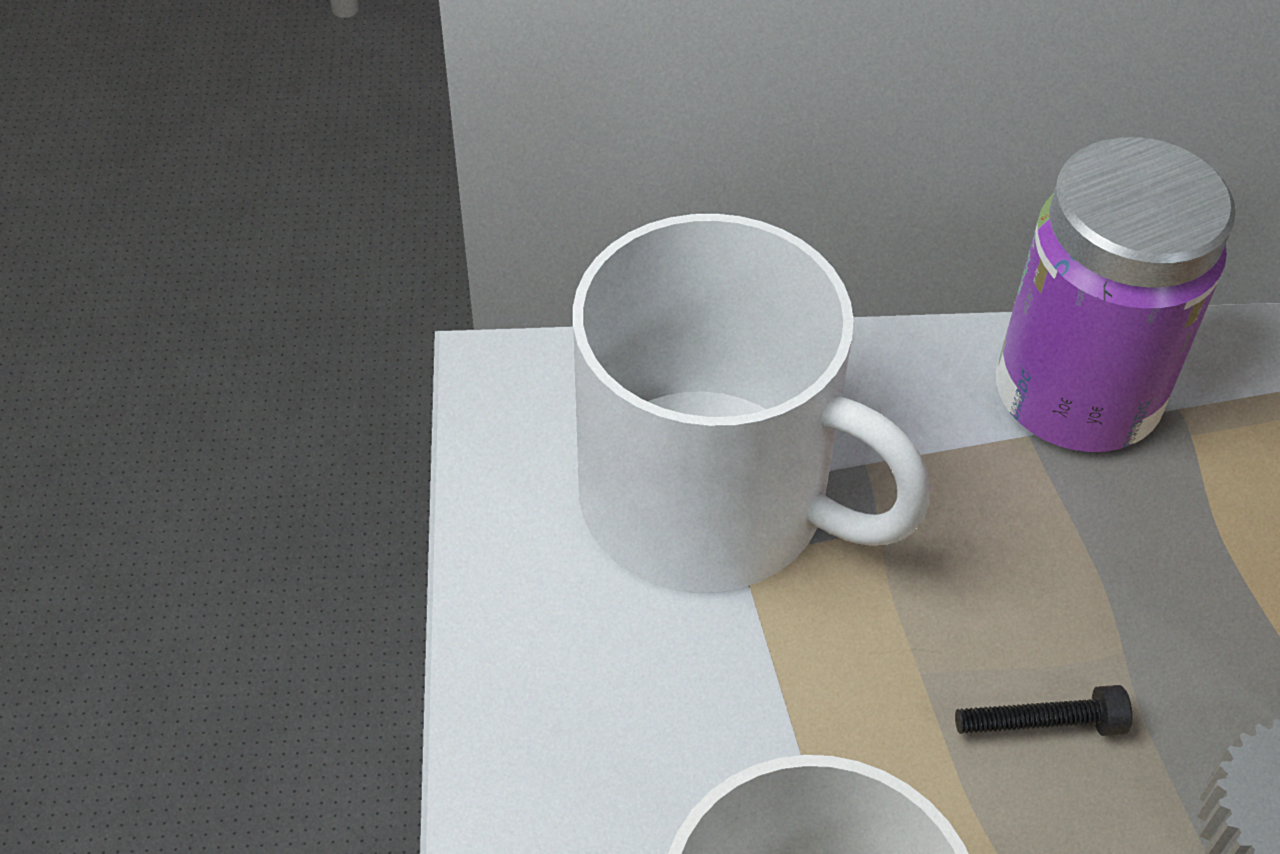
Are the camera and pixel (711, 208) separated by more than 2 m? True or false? False
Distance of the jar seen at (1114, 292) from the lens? 0.521 m, roughly.
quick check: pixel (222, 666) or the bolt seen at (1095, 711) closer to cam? I'd say the bolt seen at (1095, 711).
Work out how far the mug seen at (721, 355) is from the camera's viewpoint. Approximately 0.581 m.
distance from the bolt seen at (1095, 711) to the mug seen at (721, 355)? They're about 0.172 m apart.
